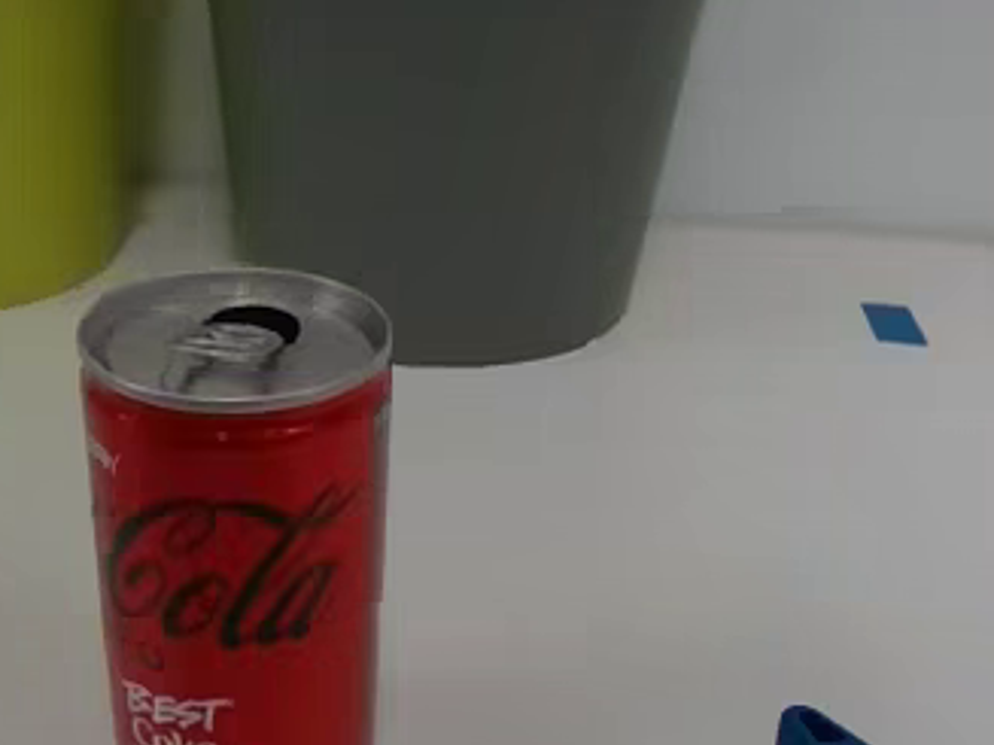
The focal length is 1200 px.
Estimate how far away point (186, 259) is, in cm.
51.7
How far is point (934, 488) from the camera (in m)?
0.359
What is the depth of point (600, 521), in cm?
34.0
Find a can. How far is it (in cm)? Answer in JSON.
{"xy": [235, 463], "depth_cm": 18.0}
